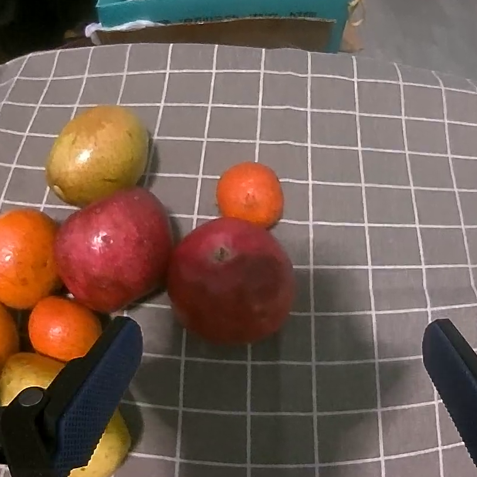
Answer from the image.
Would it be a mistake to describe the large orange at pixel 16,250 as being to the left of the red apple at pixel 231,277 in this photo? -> no
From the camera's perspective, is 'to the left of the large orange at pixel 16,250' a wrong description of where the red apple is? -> yes
